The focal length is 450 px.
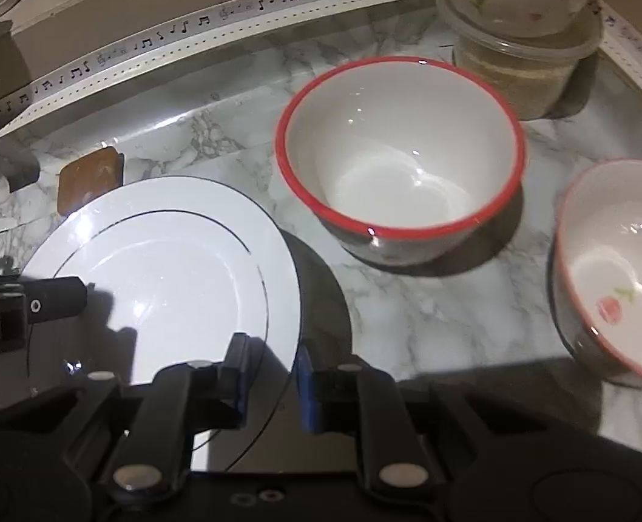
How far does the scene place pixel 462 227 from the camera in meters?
0.178

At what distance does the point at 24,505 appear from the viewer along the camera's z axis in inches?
1.67

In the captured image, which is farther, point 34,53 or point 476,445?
point 34,53

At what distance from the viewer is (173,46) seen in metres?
0.286

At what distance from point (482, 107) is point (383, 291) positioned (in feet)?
0.364

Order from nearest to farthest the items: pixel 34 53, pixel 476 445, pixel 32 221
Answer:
1. pixel 476 445
2. pixel 34 53
3. pixel 32 221

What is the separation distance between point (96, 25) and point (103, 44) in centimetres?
1.7

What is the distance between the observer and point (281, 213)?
27.3 cm

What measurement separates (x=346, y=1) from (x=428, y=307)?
220 millimetres

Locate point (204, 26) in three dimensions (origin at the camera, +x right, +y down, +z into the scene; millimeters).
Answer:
(-80, -167, 284)

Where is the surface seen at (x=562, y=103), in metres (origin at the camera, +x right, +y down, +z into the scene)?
(0.183, -0.113, 0.289)

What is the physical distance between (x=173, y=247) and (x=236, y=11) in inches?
7.85

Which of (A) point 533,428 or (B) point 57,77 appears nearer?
(A) point 533,428

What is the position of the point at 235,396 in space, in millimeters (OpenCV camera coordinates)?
(-19, 31, 99)

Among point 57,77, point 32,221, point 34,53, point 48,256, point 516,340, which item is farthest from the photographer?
point 32,221

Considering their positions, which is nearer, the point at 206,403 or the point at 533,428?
the point at 533,428

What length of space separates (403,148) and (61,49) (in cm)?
24.9

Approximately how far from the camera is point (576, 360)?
20.6 cm

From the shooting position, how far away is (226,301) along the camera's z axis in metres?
0.167

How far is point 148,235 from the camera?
184 millimetres

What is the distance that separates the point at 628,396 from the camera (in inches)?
7.51

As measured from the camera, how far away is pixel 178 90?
311 millimetres

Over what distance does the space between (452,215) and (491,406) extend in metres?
0.187
